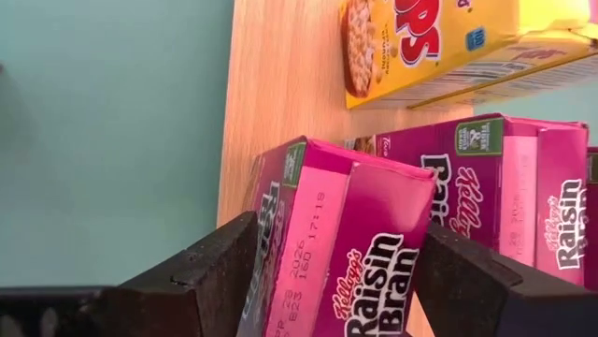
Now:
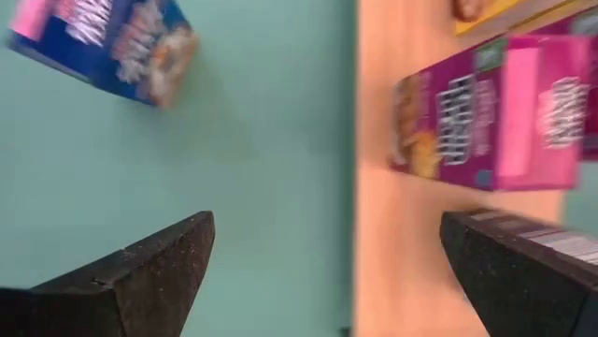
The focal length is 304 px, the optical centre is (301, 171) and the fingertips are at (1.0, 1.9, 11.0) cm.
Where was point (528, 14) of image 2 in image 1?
[421, 98]
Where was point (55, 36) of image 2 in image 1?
out of view
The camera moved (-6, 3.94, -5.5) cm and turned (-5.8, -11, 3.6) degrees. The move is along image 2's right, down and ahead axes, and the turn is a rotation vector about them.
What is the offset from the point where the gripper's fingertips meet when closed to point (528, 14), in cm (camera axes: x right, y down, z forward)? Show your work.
Same point in image 1: (421, 98)
Lens distortion: small, but the parallax is too slight for a reliable depth
Depth ~ 21.6 cm
Right of the camera ~ 16.4 cm
Down from the camera ~ -11.3 cm
Offset = (right, down, depth) - fingertips = (16.4, -11.3, 21.6) - (1.0, 1.9, 11.0) = (15.4, -13.2, 10.6) cm
If I closed now, would that point be between the fingertips? no
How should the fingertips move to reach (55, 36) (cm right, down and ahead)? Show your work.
Same point in image 1: out of view, so can't triangulate
Depth ~ 14.7 cm
Right of the camera ~ -12.1 cm
Down from the camera ~ -6.6 cm
Offset = (right, down, depth) - fingertips = (-12.1, -6.6, 14.7) - (1.0, 1.9, 11.0) = (-13.1, -8.5, 3.7) cm
If I closed now, would that point be between the fingertips? no
